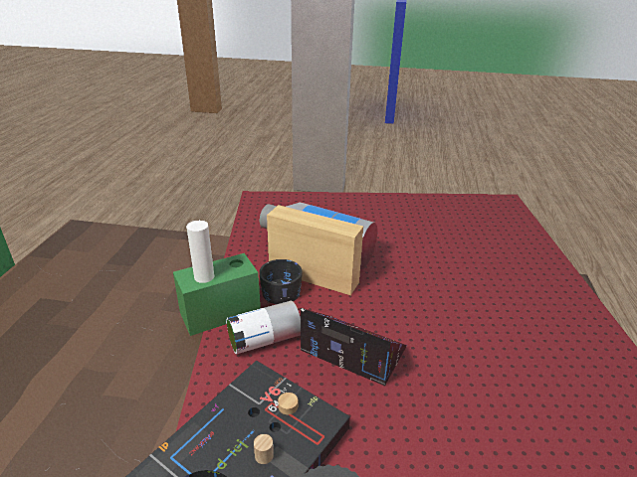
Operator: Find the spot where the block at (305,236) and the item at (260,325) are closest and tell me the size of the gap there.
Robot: Approximately 6 cm
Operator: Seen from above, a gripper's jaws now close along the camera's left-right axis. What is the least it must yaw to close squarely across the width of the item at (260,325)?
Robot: Approximately 65°
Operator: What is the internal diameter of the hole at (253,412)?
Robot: Approximately 1 cm
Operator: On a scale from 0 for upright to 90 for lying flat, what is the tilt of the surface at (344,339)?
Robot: Approximately 0°
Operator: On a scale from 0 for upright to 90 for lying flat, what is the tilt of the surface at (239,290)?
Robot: Approximately 0°
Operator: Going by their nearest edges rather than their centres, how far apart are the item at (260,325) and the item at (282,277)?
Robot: Approximately 2 cm
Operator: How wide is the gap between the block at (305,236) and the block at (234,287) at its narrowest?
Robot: Approximately 4 cm
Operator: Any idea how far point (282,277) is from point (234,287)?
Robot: Approximately 8 cm
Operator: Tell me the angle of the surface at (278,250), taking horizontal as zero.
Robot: Approximately 90°
